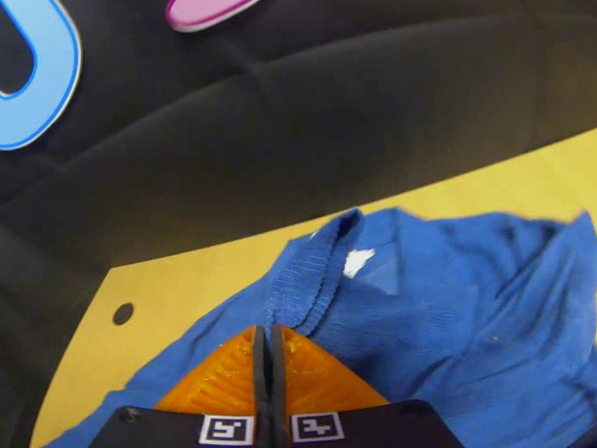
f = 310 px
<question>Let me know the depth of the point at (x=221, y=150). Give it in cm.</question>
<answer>36.9cm from the camera.</answer>
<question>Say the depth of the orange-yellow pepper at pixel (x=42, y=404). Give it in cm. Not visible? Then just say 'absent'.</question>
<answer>absent</answer>
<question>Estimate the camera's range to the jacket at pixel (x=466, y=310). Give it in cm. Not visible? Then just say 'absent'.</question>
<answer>24.7cm from the camera.</answer>
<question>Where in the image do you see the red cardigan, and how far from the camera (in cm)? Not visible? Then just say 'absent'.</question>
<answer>absent</answer>
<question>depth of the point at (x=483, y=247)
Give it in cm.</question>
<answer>Close to 29.2cm.</answer>
